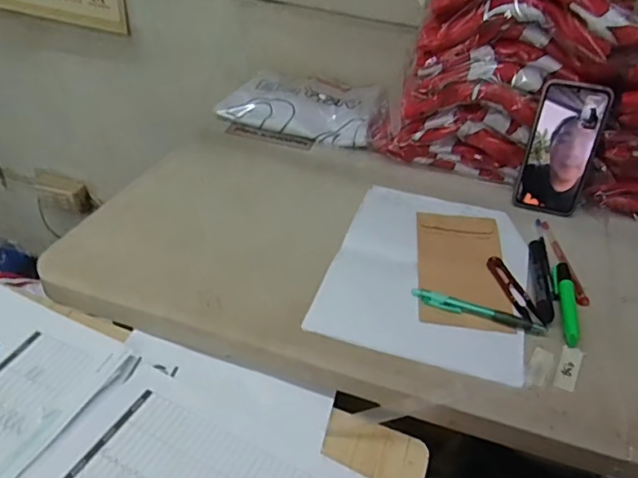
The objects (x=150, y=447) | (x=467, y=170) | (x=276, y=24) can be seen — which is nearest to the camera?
(x=150, y=447)

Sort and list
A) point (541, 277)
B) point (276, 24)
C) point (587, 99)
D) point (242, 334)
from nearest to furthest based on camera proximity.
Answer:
1. point (242, 334)
2. point (541, 277)
3. point (587, 99)
4. point (276, 24)

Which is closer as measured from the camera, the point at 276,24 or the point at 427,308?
the point at 427,308

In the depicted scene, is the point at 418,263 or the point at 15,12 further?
the point at 15,12

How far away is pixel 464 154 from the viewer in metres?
0.730

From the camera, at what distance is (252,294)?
534 millimetres

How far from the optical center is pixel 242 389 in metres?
0.490

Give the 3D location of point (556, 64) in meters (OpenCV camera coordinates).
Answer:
(0.297, -0.217, 0.634)

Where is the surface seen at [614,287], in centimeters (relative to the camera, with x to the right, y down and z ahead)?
(33.8, 5.5, 56.2)

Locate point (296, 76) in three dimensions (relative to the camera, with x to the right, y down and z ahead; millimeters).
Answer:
(-40, -307, 1002)

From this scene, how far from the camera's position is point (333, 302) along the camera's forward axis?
1.730 feet

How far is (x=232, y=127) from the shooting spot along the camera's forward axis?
83.2 centimetres

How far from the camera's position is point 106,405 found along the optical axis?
1.547 feet

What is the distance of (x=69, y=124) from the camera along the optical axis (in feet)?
4.244

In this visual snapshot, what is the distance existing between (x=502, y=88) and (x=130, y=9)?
0.750 meters

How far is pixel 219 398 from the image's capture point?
0.483 meters

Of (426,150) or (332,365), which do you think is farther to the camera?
(426,150)

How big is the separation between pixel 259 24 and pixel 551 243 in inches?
25.50

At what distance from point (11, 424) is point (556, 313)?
20.68 inches

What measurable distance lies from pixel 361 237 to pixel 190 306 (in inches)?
8.48

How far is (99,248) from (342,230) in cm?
27.4

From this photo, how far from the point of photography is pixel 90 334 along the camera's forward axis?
521mm

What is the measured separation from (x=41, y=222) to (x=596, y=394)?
1441mm
